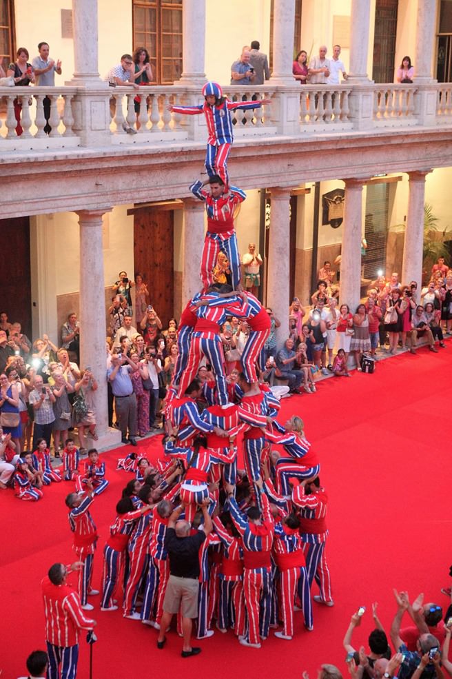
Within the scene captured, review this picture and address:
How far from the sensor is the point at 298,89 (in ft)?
60.4

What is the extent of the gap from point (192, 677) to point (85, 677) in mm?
1076

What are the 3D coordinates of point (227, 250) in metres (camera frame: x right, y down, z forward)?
(0.01, -0.99, 11.09)

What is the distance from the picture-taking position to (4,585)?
1169 cm

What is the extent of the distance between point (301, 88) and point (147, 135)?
397cm

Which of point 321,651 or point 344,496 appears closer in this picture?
point 321,651

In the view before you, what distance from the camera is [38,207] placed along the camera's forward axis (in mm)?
14484

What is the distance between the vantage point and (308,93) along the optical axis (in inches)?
744

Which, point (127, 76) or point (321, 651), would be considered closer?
point (321, 651)

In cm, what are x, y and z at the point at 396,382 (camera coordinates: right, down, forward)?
(337, 86, 1970)

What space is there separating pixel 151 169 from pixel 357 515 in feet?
21.0

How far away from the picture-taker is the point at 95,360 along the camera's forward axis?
1583cm

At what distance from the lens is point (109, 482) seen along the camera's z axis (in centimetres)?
1458

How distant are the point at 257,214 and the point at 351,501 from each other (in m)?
11.1

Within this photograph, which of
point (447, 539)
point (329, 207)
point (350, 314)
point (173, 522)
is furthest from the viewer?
point (329, 207)

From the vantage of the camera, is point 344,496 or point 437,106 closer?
point 344,496

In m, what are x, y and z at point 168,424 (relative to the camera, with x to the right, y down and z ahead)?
(-0.81, 1.20, 14.07)

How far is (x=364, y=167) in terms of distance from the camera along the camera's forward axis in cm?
2052

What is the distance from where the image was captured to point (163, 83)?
799 inches

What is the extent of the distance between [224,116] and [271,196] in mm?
8029

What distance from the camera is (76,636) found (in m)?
9.40

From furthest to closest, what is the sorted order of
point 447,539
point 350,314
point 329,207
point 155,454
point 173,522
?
1. point 329,207
2. point 350,314
3. point 155,454
4. point 447,539
5. point 173,522

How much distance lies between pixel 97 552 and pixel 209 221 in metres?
4.55
